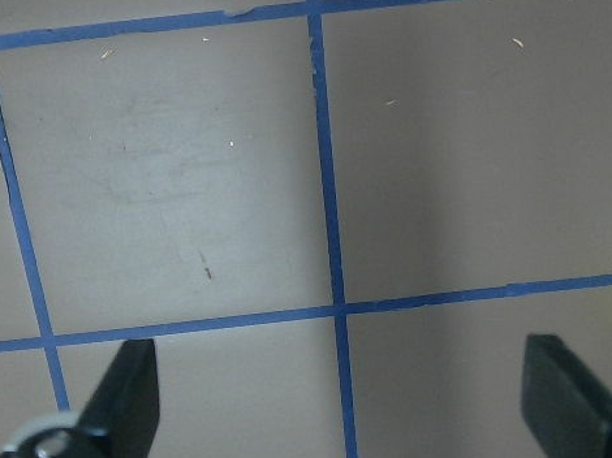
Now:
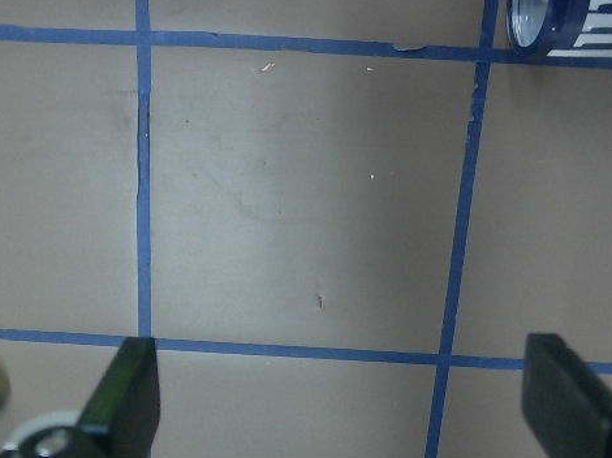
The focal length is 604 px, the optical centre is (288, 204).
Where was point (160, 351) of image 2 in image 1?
[65, 347]
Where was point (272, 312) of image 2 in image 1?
[164, 292]
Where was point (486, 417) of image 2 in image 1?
[391, 358]
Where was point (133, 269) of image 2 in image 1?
[21, 272]
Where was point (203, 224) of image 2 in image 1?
[79, 217]
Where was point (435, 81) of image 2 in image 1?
[271, 40]
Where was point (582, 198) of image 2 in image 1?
[438, 130]
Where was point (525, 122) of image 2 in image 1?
[367, 66]
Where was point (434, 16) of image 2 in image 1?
out of view
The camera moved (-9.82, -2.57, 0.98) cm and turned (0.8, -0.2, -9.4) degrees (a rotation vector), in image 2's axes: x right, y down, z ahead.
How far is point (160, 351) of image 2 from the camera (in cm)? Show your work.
Match in image 1: (65, 347)
Lens distortion: small
Without the rotation = (65, 347) rotated by (-0.8, 0.2, 9.4) degrees = (46, 317)
Shift in x = 46 - 160 = -114 px
Pixels from centre = 46 - 288 = -242 px
Depth = (focal length * move right - pixels from centre * move ahead) / shift = (604 * (-9.82) - (-242) * 0.98) / (-114) = (-5931.28 - (-237.16)) / (-114) = -5694.12 / (-114) = 49.9 cm
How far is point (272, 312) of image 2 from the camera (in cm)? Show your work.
Match in image 1: (164, 292)
Lens distortion: small
Without the rotation = (164, 292) rotated by (-0.8, 0.2, 9.4) degrees = (153, 279)
Shift in x = 153 - 272 = -119 px
Pixels from centre = 153 - 288 = -135 px
Depth = (focal length * move right - pixels from centre * move ahead) / shift = (604 * (-9.82) - (-135) * 0.98) / (-119) = (-5931.28 - (-132.3)) / (-119) = -5798.98 / (-119) = 48.7 cm
